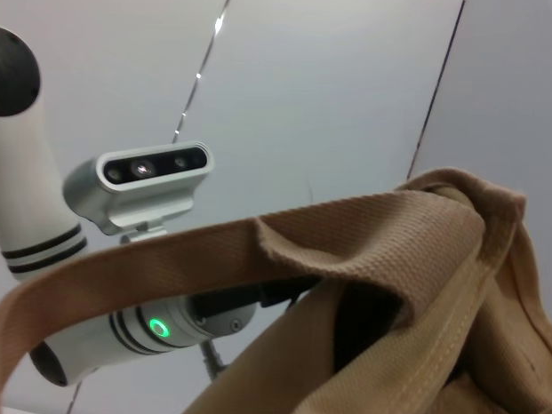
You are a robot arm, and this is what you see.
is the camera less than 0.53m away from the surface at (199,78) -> no
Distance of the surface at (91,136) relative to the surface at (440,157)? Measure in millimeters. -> 530mm
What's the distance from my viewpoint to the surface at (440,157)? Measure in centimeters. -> 86cm
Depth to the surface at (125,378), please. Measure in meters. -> 0.74m
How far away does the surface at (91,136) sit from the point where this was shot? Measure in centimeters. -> 74cm
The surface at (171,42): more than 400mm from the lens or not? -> yes
